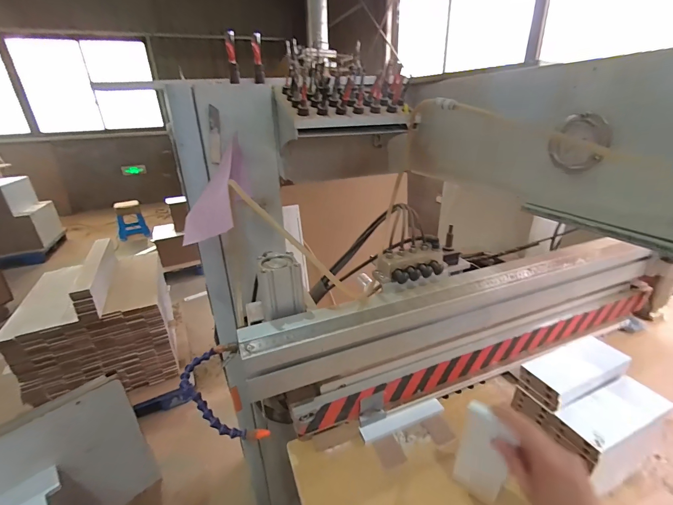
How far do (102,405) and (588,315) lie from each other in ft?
3.737

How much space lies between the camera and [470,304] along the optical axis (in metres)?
0.570

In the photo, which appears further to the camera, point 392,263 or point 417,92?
point 417,92

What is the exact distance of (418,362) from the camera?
588 mm

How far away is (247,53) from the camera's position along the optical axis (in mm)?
632

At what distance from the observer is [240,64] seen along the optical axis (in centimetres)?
62.9

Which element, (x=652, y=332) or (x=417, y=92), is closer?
(x=417, y=92)

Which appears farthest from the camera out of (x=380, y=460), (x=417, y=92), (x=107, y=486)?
(x=107, y=486)

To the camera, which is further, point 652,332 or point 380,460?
point 652,332

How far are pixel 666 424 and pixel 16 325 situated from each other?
2.357m

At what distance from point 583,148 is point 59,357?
2060 mm

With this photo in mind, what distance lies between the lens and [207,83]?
1.885 ft

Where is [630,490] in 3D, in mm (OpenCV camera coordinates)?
(439, 354, 473)

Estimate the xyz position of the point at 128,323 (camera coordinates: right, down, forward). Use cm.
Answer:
(-102.1, 35.0, 155.8)

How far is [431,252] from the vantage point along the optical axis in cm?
58.1

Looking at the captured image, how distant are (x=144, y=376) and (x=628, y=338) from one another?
81.34 inches

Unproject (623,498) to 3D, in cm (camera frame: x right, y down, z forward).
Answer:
(42.0, 35.9, 46.4)

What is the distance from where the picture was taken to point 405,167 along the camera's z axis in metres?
0.785

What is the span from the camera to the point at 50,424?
0.657m

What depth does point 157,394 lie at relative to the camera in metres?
1.780

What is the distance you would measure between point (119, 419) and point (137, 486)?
23.2 centimetres

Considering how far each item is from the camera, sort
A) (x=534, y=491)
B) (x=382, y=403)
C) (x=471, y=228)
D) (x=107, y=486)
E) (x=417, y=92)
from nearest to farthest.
(x=534, y=491), (x=382, y=403), (x=417, y=92), (x=107, y=486), (x=471, y=228)

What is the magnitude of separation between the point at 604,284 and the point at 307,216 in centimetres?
133.3
